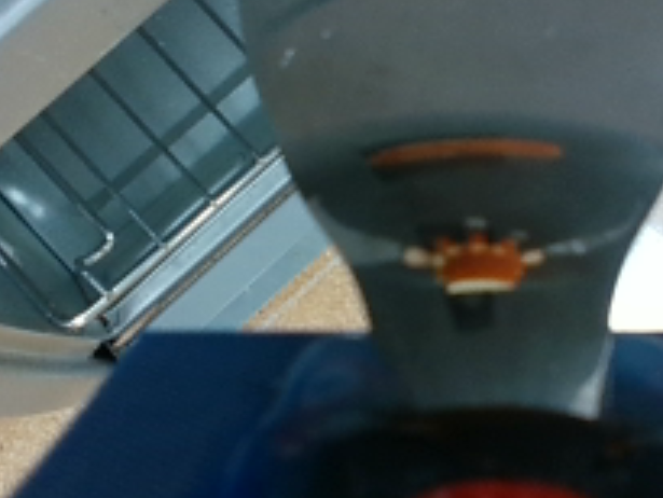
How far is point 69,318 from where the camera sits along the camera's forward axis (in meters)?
0.288

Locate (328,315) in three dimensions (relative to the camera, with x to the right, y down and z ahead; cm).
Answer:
(-0.1, 2.8, 41.1)

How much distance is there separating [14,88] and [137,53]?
0.113 meters

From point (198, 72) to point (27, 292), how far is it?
0.079m

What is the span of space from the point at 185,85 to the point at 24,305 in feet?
0.251

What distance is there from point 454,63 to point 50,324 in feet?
0.697

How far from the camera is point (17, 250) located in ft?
0.956

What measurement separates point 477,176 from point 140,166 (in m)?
0.218

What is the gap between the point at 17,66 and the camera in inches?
7.03

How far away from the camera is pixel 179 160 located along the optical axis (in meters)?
0.294

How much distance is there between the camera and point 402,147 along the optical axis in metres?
0.089

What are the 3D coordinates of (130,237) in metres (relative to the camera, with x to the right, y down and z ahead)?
(-0.059, -0.003, 0.298)

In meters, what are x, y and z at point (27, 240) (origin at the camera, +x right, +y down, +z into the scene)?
(-0.088, -0.002, 0.294)

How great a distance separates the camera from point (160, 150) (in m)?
0.293

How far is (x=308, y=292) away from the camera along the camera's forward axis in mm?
411

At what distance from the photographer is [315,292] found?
0.411 m

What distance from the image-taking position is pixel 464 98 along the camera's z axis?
8.8cm
